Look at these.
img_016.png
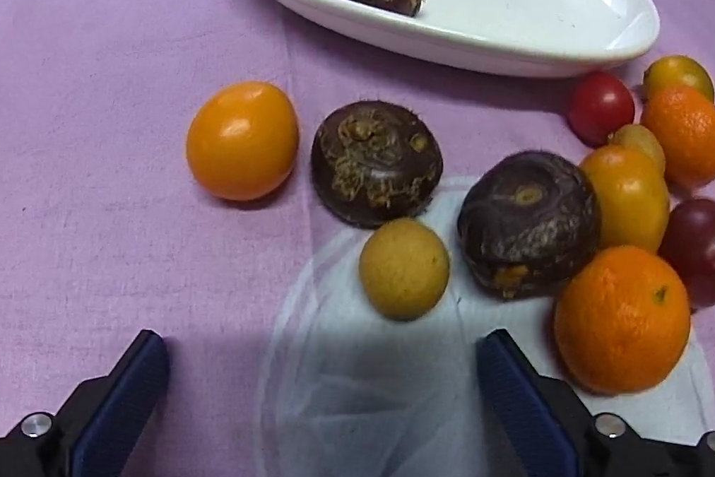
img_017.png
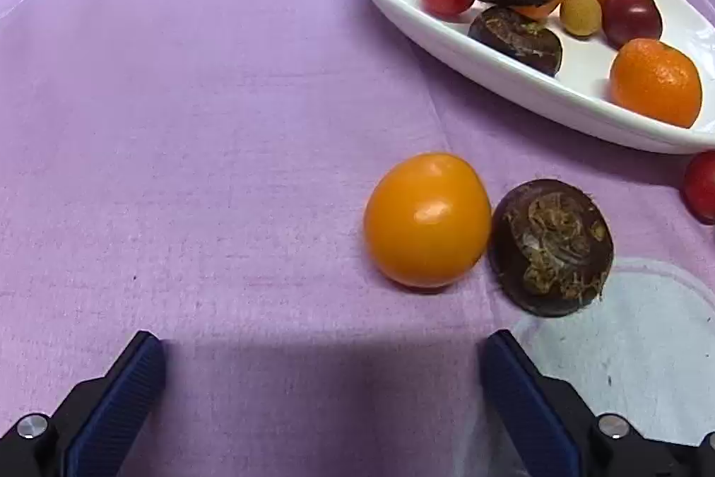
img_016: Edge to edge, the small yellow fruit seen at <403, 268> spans 0.025 meters.
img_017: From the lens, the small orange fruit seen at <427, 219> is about 0.107 meters away.
